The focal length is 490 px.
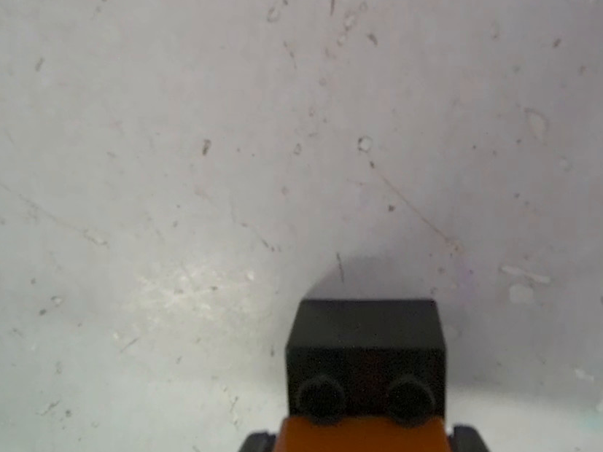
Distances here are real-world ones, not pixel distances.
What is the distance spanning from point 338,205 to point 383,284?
0.020 m

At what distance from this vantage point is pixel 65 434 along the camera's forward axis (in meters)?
0.137

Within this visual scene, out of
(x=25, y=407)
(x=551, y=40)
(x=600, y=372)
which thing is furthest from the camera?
(x=25, y=407)

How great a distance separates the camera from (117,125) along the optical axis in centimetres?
11.0

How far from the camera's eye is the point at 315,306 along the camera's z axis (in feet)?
0.370

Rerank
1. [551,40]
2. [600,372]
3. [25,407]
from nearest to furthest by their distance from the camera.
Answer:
[551,40], [600,372], [25,407]

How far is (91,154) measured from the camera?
0.112 m

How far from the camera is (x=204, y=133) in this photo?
107 millimetres

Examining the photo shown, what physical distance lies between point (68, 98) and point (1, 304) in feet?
0.166

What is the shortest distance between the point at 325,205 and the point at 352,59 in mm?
30

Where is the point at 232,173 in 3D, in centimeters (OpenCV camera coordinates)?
(-1.4, -1.1, 10.9)

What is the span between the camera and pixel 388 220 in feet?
0.354

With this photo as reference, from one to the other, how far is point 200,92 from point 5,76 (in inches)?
1.64

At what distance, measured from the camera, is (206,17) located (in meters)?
0.100

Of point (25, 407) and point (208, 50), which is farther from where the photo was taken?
point (25, 407)

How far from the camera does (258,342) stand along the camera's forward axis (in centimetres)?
12.2

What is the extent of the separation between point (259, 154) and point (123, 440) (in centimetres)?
7.9

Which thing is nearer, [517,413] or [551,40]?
[551,40]

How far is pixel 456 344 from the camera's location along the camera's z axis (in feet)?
0.377

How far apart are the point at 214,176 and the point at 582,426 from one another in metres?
0.103

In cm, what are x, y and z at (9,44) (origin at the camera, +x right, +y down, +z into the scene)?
(-6.0, -3.6, 10.7)

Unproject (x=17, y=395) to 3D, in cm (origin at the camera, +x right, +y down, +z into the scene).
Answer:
(-6.9, 3.8, 13.5)

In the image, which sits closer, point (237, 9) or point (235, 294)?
point (237, 9)
